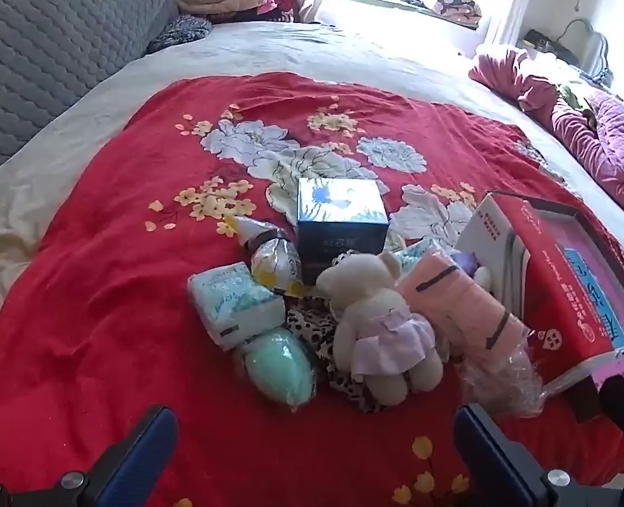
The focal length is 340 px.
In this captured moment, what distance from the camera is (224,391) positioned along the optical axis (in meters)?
0.216

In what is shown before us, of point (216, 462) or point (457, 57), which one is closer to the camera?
point (216, 462)

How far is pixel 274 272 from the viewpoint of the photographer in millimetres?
255

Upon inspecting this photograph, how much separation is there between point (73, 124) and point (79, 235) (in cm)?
39.4

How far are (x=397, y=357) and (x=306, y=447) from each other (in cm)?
8.7

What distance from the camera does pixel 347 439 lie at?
20.4cm

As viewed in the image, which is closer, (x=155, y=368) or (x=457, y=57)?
(x=155, y=368)

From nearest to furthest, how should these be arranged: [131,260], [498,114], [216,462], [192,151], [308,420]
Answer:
[216,462]
[308,420]
[131,260]
[192,151]
[498,114]

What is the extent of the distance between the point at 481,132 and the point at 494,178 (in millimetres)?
196

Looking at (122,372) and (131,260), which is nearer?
(122,372)

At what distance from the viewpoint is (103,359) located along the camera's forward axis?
0.214m

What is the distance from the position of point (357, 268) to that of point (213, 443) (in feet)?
0.505

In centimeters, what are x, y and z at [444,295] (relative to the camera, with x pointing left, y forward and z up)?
(-9.1, 21.7, -2.7)

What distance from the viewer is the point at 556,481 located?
52mm

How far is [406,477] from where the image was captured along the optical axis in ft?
0.629

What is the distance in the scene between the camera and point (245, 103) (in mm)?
561

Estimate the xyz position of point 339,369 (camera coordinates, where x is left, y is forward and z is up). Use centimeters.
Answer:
(-1.7, 20.5, -7.4)

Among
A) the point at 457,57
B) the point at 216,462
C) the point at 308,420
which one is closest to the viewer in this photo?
the point at 216,462

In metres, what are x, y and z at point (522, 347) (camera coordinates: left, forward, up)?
(-0.157, 0.208, -0.064)

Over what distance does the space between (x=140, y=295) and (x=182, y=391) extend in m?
0.094

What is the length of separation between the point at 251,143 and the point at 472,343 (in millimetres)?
407

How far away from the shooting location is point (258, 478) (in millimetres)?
180

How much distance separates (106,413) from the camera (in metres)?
0.185
